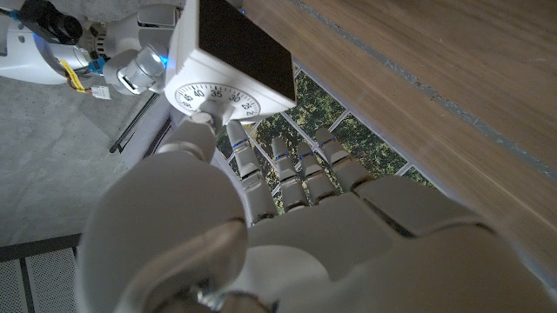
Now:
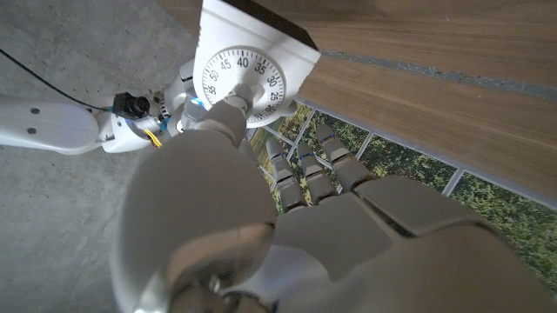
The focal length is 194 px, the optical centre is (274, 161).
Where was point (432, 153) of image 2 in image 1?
[392, 143]
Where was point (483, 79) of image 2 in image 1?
[450, 103]
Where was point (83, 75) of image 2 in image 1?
out of view
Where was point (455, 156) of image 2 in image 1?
[409, 151]
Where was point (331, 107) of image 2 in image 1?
[316, 72]
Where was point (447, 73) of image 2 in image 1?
[425, 86]
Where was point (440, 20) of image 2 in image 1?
[435, 38]
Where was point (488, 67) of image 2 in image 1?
[457, 95]
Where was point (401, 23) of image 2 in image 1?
[401, 23]
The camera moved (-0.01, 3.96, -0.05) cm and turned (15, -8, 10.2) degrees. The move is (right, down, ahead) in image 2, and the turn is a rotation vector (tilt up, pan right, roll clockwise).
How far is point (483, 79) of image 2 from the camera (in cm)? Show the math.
Same point in image 1: (450, 103)
Lens distortion: small, but non-square pixels can throw off triangulation
Depth ≈ 21.7 cm
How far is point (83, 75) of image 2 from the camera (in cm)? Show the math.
Same point in image 1: out of view, so can't triangulate
Depth ≈ 61.7 cm
